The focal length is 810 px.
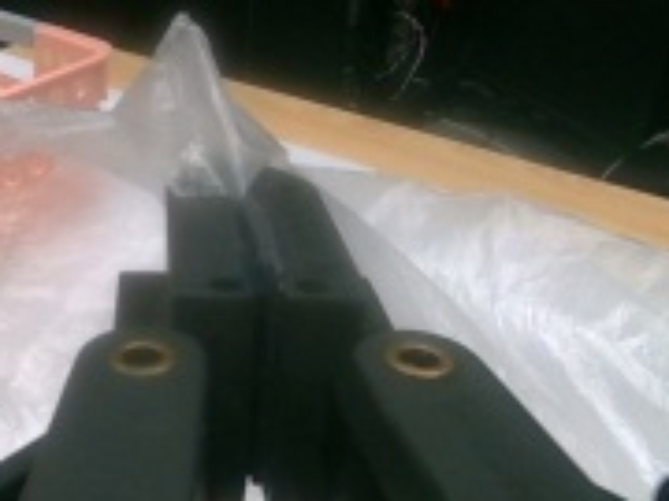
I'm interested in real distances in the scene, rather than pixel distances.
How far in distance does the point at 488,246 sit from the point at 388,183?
0.074 m

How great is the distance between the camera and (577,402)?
0.296 m

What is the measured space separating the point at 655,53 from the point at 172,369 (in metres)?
1.808

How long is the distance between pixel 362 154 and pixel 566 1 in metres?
1.501

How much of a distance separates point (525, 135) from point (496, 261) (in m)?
1.626

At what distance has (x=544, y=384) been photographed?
30.2cm

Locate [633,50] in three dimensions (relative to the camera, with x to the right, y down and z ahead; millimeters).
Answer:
(585, -407, 1750)

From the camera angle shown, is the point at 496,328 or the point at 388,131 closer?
the point at 496,328

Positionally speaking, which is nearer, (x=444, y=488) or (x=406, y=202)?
(x=444, y=488)

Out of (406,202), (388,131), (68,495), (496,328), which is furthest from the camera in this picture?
(388,131)

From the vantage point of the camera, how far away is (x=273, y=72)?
1738 millimetres

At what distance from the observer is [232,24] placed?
5.427 feet

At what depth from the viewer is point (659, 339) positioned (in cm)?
31.7

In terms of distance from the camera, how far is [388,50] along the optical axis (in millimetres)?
2071

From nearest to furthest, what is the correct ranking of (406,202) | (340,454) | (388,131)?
(340,454) < (406,202) < (388,131)

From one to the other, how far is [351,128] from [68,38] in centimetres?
20.4

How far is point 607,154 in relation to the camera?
1.858 meters

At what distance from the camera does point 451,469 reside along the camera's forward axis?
0.063m

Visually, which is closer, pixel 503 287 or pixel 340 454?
pixel 340 454

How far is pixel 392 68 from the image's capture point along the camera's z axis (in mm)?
2089

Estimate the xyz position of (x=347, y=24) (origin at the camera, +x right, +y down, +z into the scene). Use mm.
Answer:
(23, -485, 1742)

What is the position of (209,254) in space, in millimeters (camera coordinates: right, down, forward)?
(-14, 0, 89)

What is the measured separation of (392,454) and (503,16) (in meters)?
2.020
